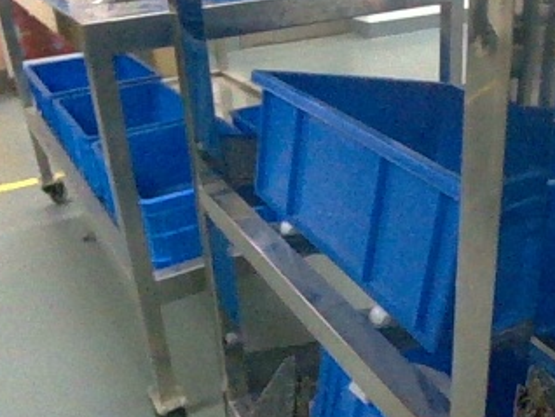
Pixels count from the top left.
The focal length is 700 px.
Operator: Tell me the distance from the camera to point (524, 210).
Robot: 41.8cm
Operator: Say which is nearer to the lens: point (56, 105) or point (349, 334).
Robot: point (349, 334)
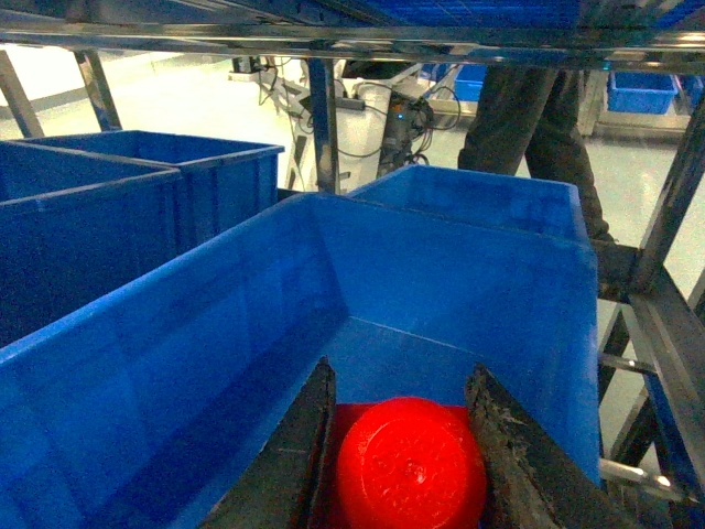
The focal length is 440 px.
Operator: Tell me the distance from the camera to the red block at (410, 464).
Robot: 7.3cm
Operator: Say which is nearer to the lens: the large royal-blue crate at (220, 319) or point (511, 317).
Robot: the large royal-blue crate at (220, 319)
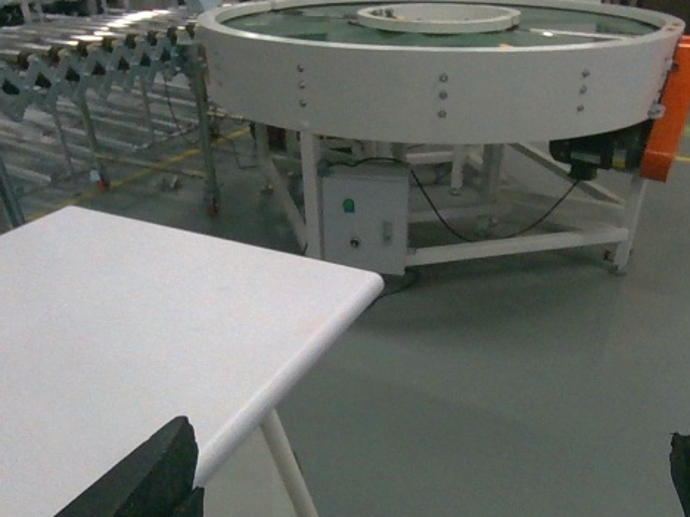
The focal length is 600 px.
Operator: Tell me the distance from the camera to point (137, 370).
Robot: 52.8cm
Operator: Say which is nearer to the lens: the white table at (83, 333) or point (99, 404).
Robot: point (99, 404)
